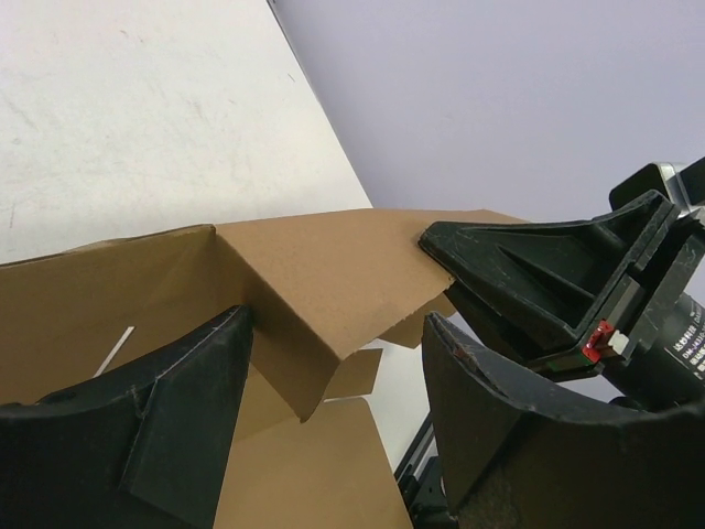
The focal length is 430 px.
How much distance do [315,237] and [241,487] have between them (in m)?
0.255

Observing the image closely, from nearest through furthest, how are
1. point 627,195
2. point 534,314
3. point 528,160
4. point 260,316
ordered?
point 260,316, point 534,314, point 627,195, point 528,160

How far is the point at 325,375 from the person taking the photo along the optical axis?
0.133 m

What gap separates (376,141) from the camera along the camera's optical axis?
2.212 ft

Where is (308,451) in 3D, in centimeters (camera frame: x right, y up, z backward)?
(-3.8, -16.8, -39.9)

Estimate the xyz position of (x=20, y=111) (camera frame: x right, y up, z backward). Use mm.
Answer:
(-240, 115, -312)

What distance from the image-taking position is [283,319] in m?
0.139

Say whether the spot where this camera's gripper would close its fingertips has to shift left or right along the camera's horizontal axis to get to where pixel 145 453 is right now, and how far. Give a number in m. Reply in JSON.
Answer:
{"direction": "left", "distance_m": 0.031}

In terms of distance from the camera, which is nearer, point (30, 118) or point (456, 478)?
point (456, 478)

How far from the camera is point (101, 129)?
14.04 inches

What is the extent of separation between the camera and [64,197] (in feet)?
1.033

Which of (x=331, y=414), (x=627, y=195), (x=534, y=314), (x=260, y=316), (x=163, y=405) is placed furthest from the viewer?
(x=331, y=414)

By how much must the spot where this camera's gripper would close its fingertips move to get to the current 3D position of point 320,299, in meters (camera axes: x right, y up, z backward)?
(-0.005, 0.007, 0.006)

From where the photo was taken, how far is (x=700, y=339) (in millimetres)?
194

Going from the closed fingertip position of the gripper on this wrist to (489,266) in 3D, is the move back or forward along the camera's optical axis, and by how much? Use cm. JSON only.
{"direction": "forward", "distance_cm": 5.5}

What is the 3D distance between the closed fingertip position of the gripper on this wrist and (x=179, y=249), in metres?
0.060

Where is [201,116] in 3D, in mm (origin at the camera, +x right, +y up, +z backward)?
(-155, 159, -447)

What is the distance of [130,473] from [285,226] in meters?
0.117

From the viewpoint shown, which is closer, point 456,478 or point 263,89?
point 456,478

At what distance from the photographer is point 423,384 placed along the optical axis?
0.593 metres

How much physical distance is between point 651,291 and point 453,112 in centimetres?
47.6

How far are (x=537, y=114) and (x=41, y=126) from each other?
53.9 centimetres

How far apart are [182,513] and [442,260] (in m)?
0.151

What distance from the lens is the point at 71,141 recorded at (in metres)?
0.333

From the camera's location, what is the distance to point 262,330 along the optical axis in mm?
152

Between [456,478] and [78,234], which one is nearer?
[456,478]

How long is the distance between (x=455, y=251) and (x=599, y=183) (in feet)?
1.471
